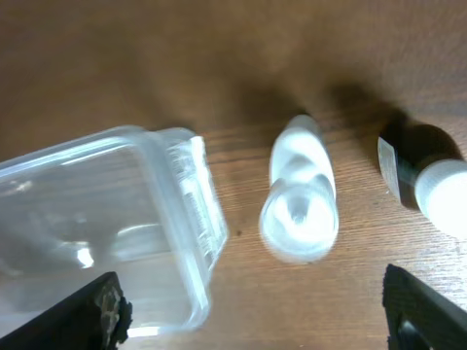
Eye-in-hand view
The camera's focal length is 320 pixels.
(1) Excluding the object nearer the left edge of the view, which one remains, the white cap @ <461, 195> or the white bottle @ <299, 223>?
Solution: the white cap
(2) Compared with the white bottle @ <299, 223>, which side edge of the frame is the white cap @ <461, 195> farther from, left or right?
Solution: left
